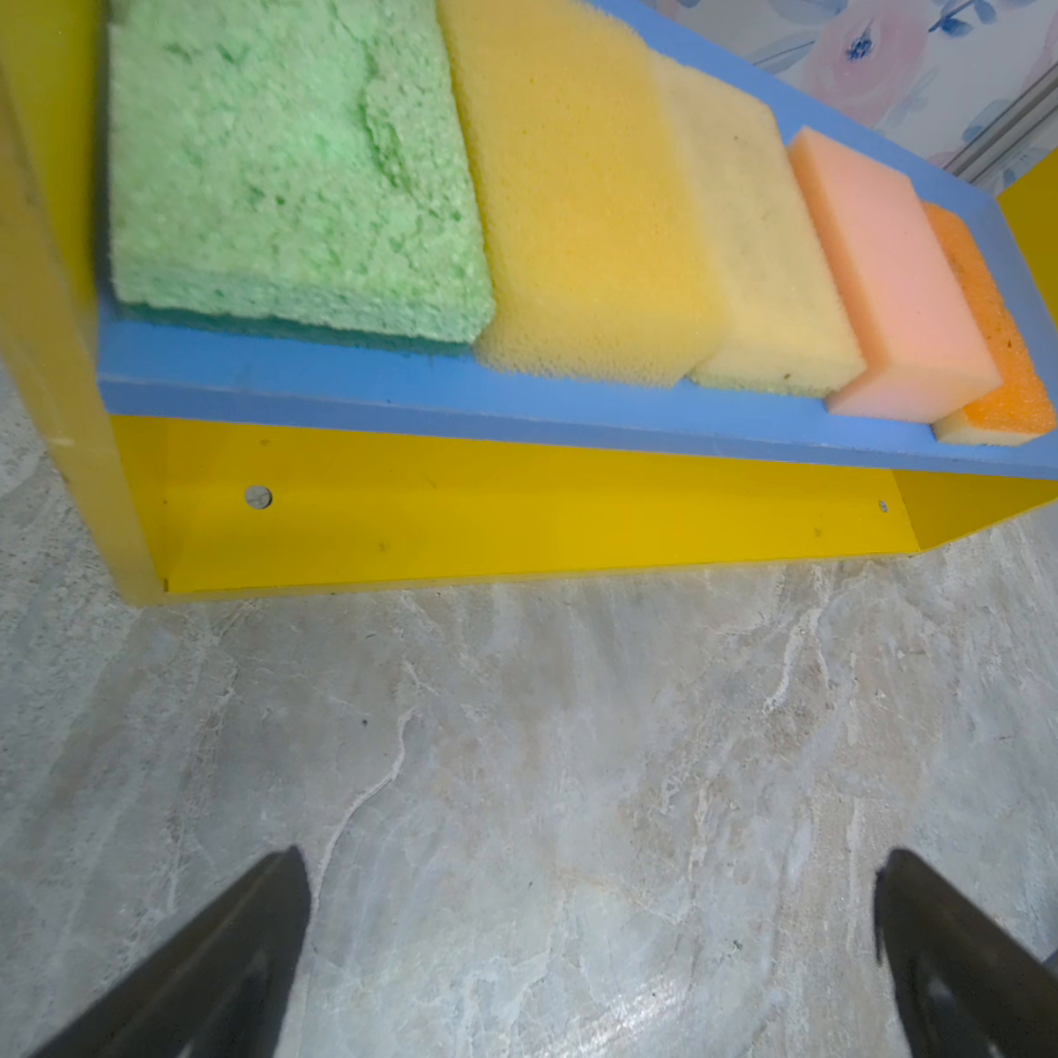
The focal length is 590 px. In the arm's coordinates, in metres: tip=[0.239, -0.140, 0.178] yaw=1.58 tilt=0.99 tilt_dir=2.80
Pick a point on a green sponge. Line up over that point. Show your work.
Green sponge: pixel (288, 165)
Spot straight below the gripper: (380, 861)
Error right in the image: about -0.066 m
Error up in the image: about 0.123 m
Image right, in the arm's axes = (cos(yaw), sin(yaw)) = (cos(1.58), sin(1.58)) = (-0.009, 1.000)
Image up, in the arm's axes = (-sin(yaw), cos(yaw)) = (-1.000, -0.009)
Move = error right * image right + error up * image up = -0.066 * (-0.009, 1.000) + 0.123 * (-1.000, -0.009) = (-0.122, -0.067) m
Target = tip + move = (0.239, -0.140) + (-0.122, -0.067) = (0.117, -0.207) m
Distance to move = sqrt((-0.122)^2 + (-0.067)^2) = 0.139 m
Lined up to begin with (within 0.02 m)? 0.139 >= 0.02, so no
